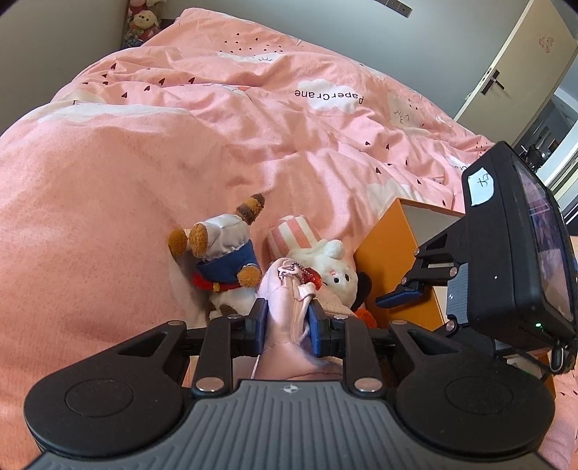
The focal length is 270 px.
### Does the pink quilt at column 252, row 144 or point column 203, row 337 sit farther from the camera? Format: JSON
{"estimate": "pink quilt at column 252, row 144"}

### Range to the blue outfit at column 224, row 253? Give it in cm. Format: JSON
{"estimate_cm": 18.0}

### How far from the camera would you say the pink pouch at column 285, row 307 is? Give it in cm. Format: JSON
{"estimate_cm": 13.3}

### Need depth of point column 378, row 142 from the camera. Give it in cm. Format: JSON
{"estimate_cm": 53.7}

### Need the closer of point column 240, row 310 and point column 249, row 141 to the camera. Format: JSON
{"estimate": "point column 240, row 310"}

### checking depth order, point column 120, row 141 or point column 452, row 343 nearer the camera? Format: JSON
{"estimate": "point column 452, row 343"}

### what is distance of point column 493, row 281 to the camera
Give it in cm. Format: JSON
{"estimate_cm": 7.3}

